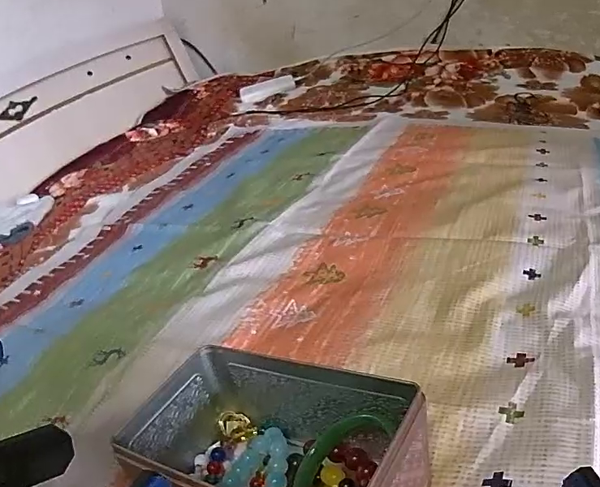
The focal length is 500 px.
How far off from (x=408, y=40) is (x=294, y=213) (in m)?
0.762

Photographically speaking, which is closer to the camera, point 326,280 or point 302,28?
point 326,280

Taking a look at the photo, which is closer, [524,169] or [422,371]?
[422,371]

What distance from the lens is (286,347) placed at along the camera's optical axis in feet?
1.255

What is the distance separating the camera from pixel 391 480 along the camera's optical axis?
0.189 m

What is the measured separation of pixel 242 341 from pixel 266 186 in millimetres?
351

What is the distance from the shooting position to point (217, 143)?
993mm

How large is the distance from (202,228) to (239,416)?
0.347 meters

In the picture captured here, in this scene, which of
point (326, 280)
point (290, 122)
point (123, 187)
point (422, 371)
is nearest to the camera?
point (422, 371)

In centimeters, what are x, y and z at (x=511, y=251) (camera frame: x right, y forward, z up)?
(19.6, 43.8, -0.2)

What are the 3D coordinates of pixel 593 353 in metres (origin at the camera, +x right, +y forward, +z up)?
(0.204, 0.300, -0.071)

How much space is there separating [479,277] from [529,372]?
0.123 m

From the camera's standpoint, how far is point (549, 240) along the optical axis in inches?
17.46

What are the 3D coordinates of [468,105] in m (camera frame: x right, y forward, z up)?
(0.315, 0.912, 0.278)

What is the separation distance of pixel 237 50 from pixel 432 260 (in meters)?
1.158

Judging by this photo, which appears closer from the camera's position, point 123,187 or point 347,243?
point 347,243

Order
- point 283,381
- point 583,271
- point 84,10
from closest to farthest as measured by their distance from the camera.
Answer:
point 283,381, point 583,271, point 84,10

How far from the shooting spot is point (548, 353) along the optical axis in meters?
0.312

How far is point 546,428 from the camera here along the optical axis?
25.0cm

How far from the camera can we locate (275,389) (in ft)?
0.906

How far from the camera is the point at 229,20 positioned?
135.5cm

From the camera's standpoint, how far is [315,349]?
372mm

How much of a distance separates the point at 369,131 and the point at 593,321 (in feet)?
1.909
